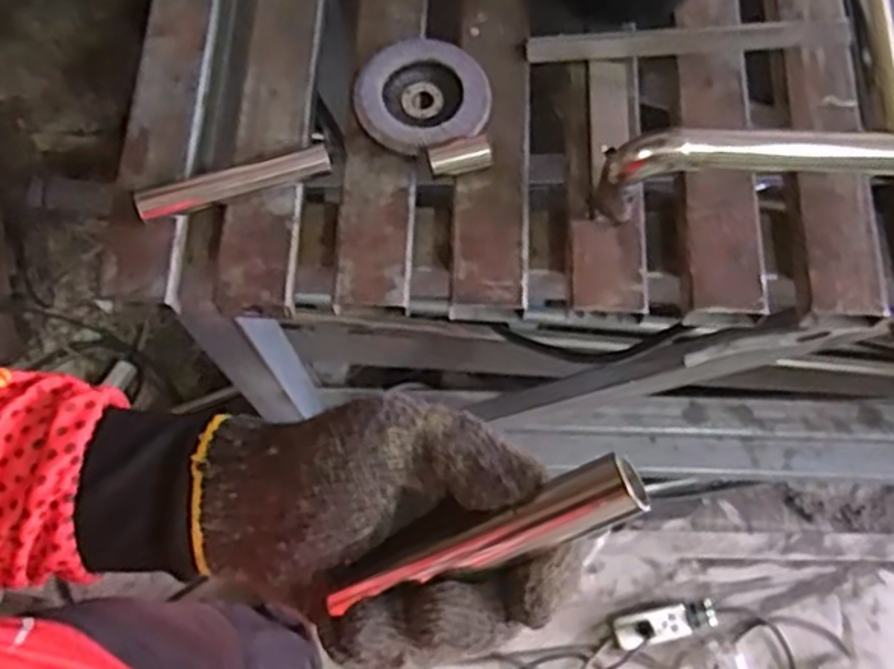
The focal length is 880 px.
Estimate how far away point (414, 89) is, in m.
0.59
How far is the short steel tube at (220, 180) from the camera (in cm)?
57.8
